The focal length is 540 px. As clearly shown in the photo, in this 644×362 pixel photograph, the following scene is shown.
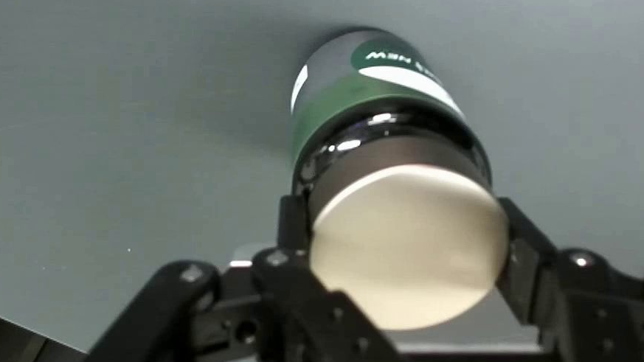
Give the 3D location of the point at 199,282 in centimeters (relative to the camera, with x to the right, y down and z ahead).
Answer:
(-2.5, 2.1, 11.1)

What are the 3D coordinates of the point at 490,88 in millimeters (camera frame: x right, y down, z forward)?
(78, -43, 252)

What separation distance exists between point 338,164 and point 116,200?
17.1 cm

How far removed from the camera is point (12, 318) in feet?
1.054

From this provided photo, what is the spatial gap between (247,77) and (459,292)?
0.465 feet

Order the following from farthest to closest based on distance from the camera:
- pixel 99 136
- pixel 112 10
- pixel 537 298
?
pixel 99 136 > pixel 112 10 > pixel 537 298

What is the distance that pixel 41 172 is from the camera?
0.890 ft

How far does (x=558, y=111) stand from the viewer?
0.258 m

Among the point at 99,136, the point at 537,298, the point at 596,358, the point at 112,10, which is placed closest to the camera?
the point at 596,358

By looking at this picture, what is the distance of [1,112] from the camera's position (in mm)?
255

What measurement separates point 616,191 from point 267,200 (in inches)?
6.97

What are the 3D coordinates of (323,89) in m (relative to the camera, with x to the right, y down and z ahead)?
(0.000, -0.032, 0.189)

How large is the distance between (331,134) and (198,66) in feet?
0.352

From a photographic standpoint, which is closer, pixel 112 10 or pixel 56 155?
pixel 112 10

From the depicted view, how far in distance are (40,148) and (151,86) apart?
0.226 feet

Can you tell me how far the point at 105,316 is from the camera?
12.64 inches

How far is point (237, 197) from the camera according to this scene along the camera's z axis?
280 millimetres

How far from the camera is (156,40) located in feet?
0.781

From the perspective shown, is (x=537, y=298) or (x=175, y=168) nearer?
(x=537, y=298)

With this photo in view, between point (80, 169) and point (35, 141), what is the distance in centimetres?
2.5

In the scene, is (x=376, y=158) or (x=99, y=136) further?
(x=99, y=136)

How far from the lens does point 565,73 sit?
24.9 centimetres

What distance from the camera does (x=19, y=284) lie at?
1.011 ft
